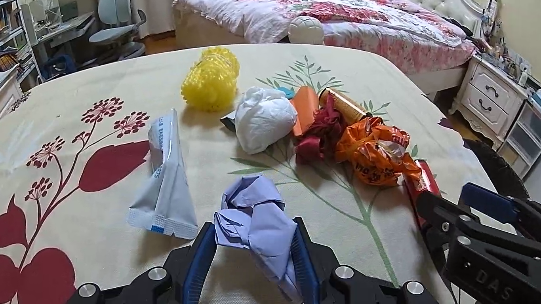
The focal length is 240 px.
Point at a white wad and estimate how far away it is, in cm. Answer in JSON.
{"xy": [265, 125], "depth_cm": 17.2}
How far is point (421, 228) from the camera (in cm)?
13.9
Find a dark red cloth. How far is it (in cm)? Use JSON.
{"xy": [319, 135], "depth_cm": 16.7}
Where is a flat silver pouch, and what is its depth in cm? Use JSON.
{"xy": [165, 187], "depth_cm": 13.7}
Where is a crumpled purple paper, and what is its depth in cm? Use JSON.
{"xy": [253, 218], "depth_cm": 11.4}
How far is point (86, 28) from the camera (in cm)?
146.8
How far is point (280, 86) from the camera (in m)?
0.267
